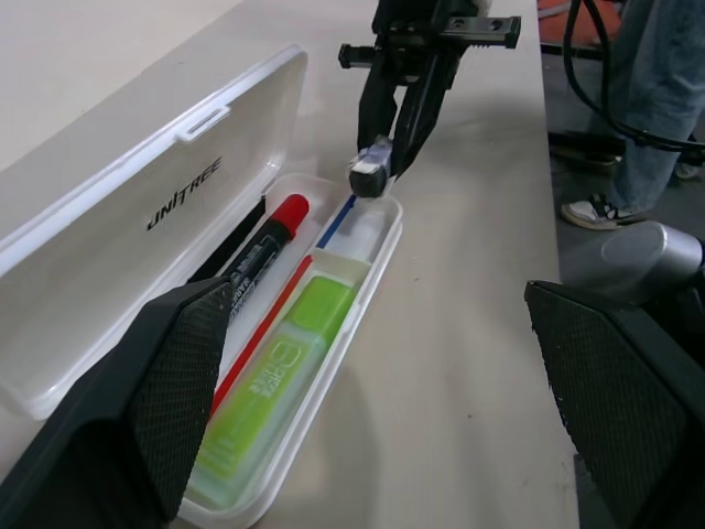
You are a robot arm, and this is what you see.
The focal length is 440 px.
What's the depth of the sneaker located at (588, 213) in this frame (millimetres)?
Estimated at 1306 mm.
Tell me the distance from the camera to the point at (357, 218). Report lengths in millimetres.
I'd estimate 273 mm.
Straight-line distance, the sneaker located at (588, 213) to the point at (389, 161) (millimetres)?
My estimate is 1279 mm.
